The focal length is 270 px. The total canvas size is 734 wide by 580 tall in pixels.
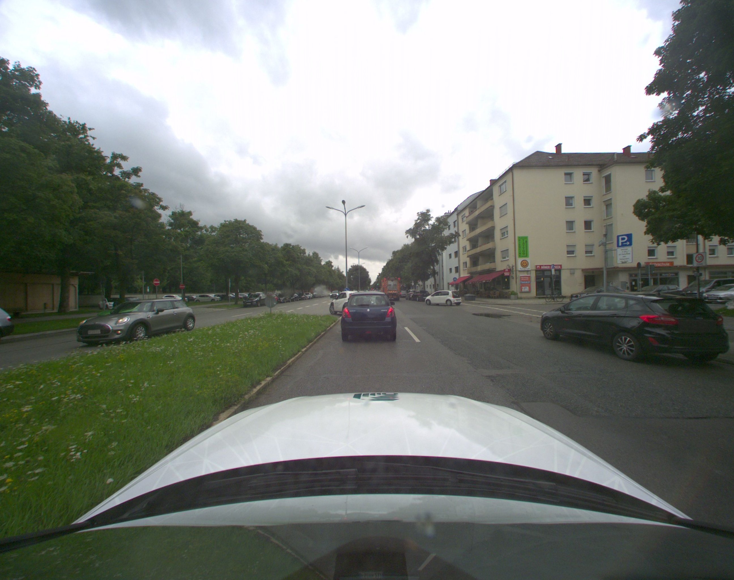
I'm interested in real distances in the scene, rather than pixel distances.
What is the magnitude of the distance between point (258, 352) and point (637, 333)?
776cm

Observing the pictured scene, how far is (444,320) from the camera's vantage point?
13863 mm

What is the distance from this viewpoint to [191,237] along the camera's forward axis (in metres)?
42.4

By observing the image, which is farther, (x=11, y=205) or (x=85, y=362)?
(x=11, y=205)

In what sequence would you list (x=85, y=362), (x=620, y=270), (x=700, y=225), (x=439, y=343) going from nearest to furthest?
(x=85, y=362), (x=439, y=343), (x=700, y=225), (x=620, y=270)

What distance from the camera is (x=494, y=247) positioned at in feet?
128

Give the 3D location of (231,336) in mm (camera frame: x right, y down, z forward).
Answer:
(-4252, 1439, 8314)

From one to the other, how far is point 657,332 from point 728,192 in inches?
338

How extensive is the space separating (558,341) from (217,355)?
29.1 feet

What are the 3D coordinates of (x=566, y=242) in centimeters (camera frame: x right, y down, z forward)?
(2186, -513, 3091)

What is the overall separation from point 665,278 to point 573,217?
12.5m

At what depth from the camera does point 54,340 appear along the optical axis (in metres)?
10.8

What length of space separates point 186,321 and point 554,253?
1362 inches

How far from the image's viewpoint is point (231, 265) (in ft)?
126

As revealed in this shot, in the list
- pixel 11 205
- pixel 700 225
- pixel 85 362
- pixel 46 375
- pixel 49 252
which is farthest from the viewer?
pixel 49 252

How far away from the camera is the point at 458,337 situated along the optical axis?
8.72m

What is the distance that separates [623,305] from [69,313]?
1337 inches

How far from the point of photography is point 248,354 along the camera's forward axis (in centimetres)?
530

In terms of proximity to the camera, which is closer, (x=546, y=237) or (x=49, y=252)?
(x=49, y=252)

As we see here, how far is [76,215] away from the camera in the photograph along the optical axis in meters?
15.6

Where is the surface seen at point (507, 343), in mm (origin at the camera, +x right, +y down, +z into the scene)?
(3746, 1516, 7620)

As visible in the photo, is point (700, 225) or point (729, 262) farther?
point (729, 262)

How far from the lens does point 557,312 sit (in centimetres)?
819
